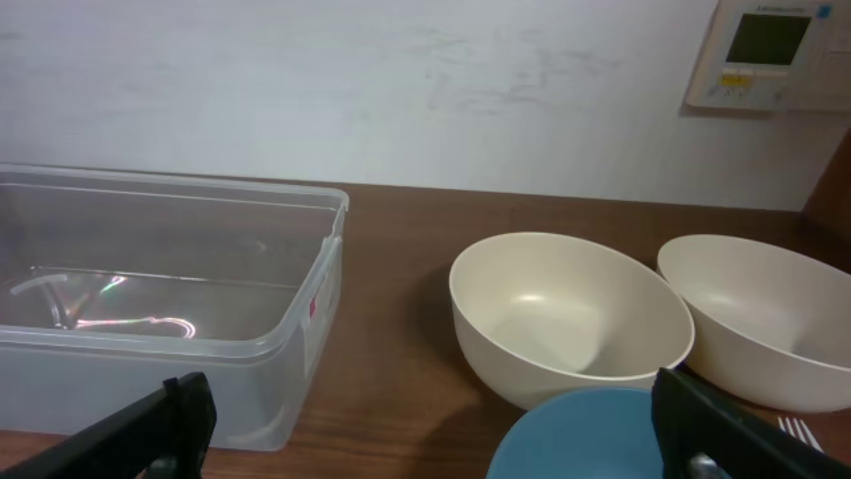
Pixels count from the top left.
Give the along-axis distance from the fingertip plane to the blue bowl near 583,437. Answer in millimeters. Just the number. 101
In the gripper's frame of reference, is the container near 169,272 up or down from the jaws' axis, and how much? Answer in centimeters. 12.2 down
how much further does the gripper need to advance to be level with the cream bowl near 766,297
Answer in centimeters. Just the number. 27.0
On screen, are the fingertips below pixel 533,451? no
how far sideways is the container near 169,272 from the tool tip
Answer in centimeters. 23.6 to the left
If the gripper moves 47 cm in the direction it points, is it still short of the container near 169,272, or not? no
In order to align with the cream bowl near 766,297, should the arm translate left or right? right
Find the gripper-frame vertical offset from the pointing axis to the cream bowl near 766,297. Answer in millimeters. 144 down
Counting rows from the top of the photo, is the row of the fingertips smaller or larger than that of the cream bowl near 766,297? larger
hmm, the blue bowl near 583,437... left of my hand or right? right
